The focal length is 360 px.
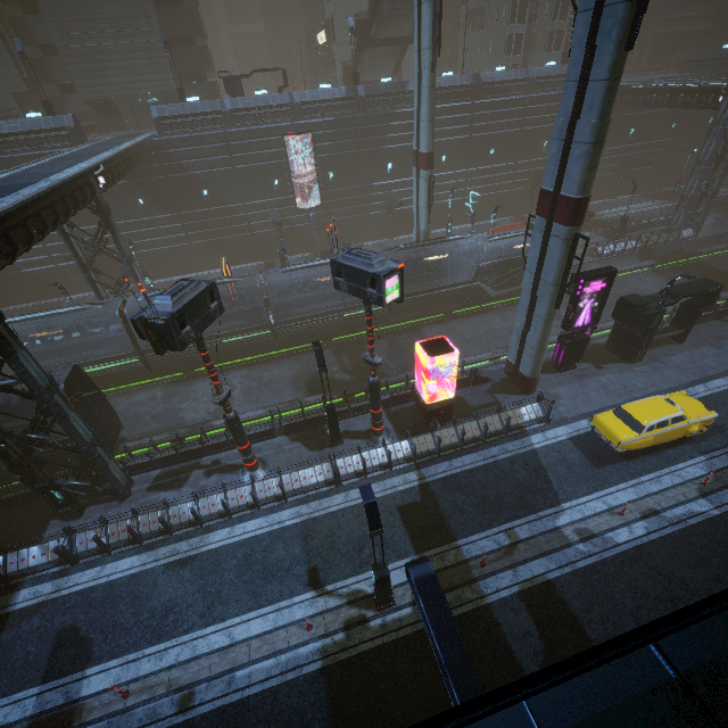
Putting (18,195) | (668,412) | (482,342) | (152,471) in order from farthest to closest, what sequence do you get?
(482,342)
(152,471)
(668,412)
(18,195)

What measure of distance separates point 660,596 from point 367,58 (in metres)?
47.4

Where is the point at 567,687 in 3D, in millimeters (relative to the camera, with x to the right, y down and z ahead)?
(990, 1578, 1774)

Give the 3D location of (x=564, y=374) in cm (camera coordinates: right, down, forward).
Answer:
(1167, 63, 2116)

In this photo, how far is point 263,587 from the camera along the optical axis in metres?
13.4

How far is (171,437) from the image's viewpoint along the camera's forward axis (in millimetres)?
20172

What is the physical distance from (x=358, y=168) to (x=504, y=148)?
16511mm

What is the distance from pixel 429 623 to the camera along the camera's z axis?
25.9 ft

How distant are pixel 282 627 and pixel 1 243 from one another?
15.9m

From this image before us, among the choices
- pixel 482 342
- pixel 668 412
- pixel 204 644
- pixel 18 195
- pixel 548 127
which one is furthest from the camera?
pixel 548 127

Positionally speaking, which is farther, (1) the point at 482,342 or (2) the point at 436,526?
(1) the point at 482,342

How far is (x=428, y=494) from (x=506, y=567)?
12.8ft

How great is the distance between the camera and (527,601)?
12.4 metres

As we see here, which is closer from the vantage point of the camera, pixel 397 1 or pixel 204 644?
pixel 204 644

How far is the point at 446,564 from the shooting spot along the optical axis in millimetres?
13516

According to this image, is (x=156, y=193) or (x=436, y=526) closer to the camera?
(x=436, y=526)

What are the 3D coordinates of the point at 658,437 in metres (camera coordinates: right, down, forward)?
(12.66, 3.16, 15.67)

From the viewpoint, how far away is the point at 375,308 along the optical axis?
25875 mm

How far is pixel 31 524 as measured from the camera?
16141 millimetres

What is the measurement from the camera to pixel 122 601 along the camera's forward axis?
1337 centimetres

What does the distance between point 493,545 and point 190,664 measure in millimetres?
11082

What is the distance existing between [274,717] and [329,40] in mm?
65920

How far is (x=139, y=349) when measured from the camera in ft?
76.2
